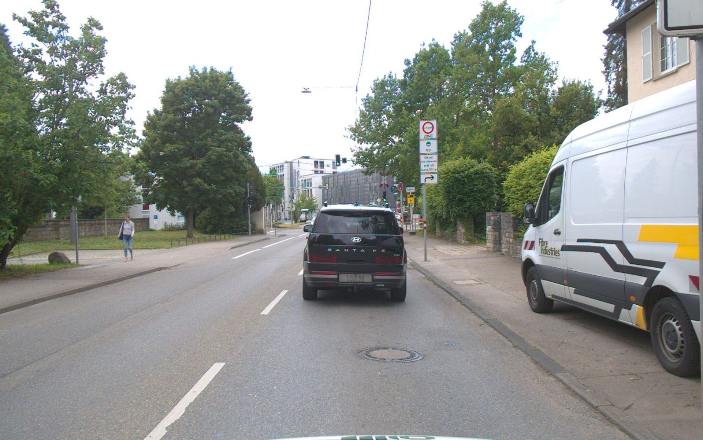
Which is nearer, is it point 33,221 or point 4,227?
point 4,227

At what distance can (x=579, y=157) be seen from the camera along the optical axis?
7.53 metres

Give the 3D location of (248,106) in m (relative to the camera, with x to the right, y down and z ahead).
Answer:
(-7.51, -7.23, 40.96)

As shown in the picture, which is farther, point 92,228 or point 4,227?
point 92,228

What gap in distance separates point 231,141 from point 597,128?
38.4m

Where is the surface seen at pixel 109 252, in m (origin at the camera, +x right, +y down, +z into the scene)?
(-12.22, 1.71, 29.14)

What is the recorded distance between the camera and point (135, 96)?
16.6 m

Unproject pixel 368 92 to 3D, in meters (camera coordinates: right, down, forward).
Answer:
(0.83, -8.88, 44.73)

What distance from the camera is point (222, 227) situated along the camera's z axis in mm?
53727

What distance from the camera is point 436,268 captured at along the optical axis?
16654 mm

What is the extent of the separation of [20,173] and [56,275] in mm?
3330

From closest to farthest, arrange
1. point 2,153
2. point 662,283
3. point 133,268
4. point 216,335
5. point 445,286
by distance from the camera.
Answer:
point 662,283 → point 216,335 → point 445,286 → point 2,153 → point 133,268

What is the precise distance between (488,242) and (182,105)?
1000 inches

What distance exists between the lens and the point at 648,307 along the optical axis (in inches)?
232

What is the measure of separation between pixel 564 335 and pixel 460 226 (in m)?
21.7

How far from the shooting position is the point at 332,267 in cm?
966

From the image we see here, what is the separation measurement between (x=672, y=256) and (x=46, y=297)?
39.0 feet

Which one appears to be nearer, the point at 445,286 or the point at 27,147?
the point at 445,286

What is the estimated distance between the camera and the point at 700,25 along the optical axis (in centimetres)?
424

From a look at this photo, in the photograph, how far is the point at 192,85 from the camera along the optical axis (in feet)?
131

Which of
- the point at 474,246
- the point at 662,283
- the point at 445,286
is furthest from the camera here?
the point at 474,246

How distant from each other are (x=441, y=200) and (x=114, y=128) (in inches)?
674

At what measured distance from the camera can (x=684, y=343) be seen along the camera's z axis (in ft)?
17.5
